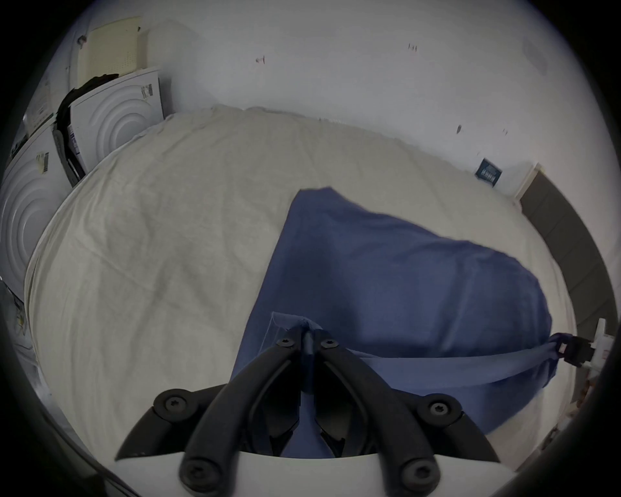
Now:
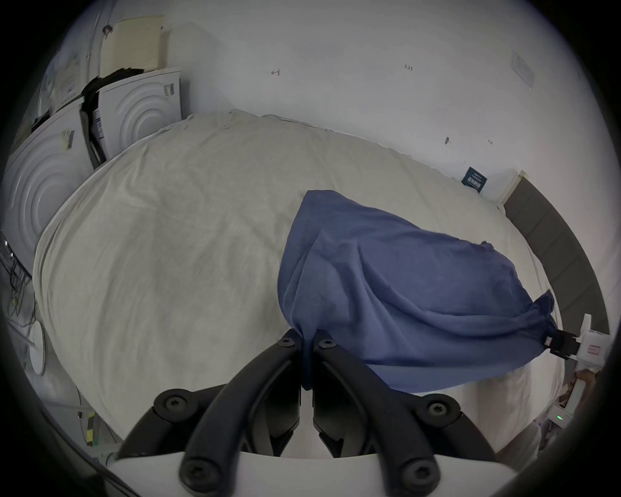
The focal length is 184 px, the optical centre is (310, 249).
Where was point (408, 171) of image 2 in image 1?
[419, 167]
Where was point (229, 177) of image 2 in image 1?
[182, 200]
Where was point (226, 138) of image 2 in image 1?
[196, 141]
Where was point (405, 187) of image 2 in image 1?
[417, 191]
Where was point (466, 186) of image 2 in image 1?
[480, 179]
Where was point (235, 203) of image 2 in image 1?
[182, 243]
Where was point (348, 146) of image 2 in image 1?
[345, 138]
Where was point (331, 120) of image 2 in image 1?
[326, 108]
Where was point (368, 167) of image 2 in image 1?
[370, 165]
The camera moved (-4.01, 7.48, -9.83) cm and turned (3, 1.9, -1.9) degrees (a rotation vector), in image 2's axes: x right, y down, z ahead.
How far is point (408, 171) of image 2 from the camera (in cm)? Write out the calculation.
In image 1: (419, 167)
Lens distortion: too large to triangulate
Estimated depth: about 58.2 cm
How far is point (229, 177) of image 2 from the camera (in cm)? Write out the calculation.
In image 1: (182, 200)
Lens distortion: too large to triangulate
Estimated depth: about 33.3 cm
